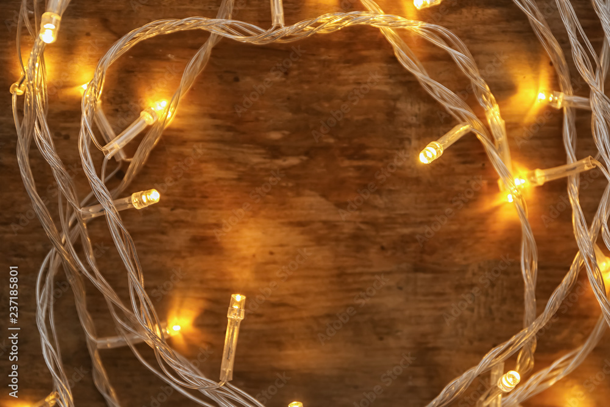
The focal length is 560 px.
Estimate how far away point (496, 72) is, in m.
0.185
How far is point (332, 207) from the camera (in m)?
0.182
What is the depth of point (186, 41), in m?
0.182
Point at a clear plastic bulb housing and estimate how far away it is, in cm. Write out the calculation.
Position in the image: (232, 335)
Edge pixels: (224, 382), (238, 294)
Span in pixels = sqrt((238 - 224)^2 + (382 - 294)^2) = 89 px
Actual span: about 2.7 cm
Distance = focal length * actual span / span in pixels = 560 * 2.7 / 89 = 17.0 cm
